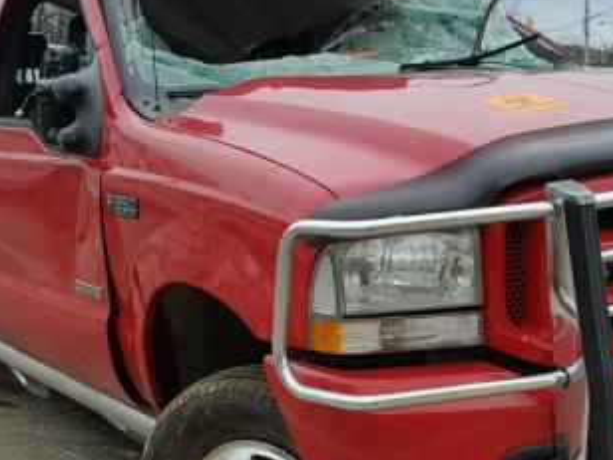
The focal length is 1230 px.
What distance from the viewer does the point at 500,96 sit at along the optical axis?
11.1ft

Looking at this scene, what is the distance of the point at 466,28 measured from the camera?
15.5 ft

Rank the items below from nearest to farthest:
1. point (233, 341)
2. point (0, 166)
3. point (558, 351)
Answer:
1. point (558, 351)
2. point (233, 341)
3. point (0, 166)

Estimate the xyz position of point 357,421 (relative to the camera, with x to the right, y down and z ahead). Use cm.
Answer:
(11, 42, 269)

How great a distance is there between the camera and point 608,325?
2.56 metres

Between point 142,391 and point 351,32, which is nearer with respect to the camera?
point 142,391

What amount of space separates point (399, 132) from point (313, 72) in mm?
1270

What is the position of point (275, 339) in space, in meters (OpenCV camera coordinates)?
(-0.07, 0.25, 2.84)

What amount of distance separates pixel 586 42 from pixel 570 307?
62610 mm

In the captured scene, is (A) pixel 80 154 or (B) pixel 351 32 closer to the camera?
(A) pixel 80 154

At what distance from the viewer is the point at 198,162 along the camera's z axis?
3347 mm

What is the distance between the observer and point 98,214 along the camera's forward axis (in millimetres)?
3891

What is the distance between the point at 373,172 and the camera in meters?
2.90

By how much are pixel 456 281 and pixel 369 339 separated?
23 centimetres

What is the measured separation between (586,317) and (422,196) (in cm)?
45

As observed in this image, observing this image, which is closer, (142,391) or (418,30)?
(142,391)

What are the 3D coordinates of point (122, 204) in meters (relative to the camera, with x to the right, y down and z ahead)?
(-0.54, -0.08, 3.71)

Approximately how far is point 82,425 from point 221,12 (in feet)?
7.18

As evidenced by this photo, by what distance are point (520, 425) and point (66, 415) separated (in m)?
3.65

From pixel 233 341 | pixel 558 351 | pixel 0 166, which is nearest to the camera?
pixel 558 351

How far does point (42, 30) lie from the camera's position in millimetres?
5191

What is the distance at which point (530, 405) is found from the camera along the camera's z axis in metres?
2.62

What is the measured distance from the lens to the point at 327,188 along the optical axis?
9.46 feet
